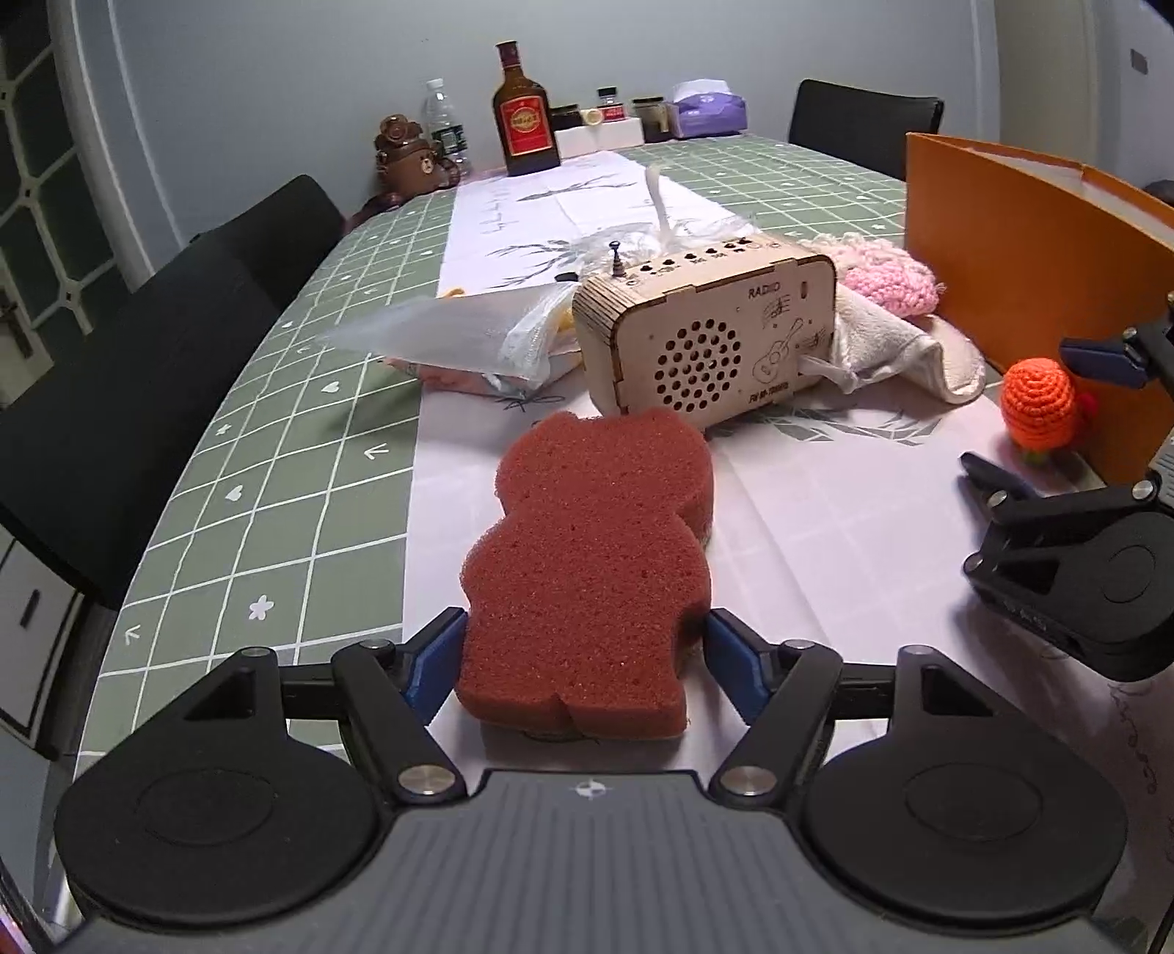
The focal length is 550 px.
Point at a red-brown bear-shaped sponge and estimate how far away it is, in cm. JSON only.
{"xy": [588, 566], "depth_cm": 15.1}
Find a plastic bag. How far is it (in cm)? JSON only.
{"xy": [456, 331], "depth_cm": 25.8}
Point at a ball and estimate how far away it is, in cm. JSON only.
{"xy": [1039, 401], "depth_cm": 17.1}
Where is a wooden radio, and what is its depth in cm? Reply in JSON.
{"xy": [705, 331], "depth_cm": 20.7}
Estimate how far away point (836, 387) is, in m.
0.26
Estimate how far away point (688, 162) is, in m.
0.72
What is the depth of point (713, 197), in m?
0.55
